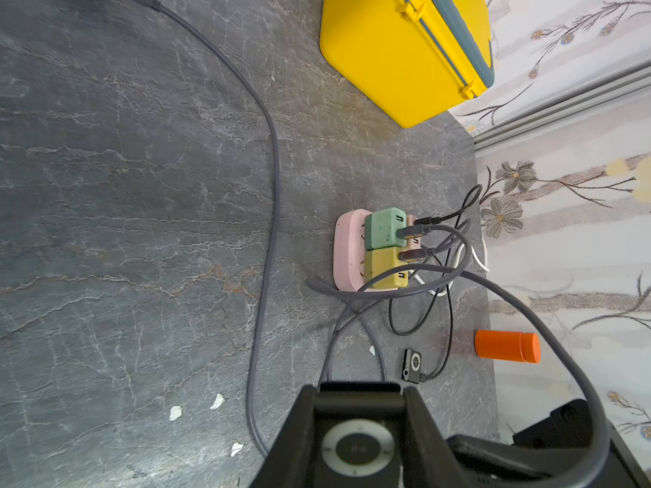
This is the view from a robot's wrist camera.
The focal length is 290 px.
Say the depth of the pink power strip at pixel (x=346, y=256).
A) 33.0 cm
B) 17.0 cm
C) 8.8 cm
A) 33.0 cm
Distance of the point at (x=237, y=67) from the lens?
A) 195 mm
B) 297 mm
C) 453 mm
B) 297 mm
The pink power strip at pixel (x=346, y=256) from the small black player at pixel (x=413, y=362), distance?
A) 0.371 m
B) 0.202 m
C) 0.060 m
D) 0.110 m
B) 0.202 m
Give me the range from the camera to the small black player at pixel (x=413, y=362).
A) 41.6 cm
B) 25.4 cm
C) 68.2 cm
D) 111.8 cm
A) 41.6 cm
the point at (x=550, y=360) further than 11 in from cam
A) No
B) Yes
B) Yes
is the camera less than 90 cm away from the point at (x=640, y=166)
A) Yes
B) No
A) Yes
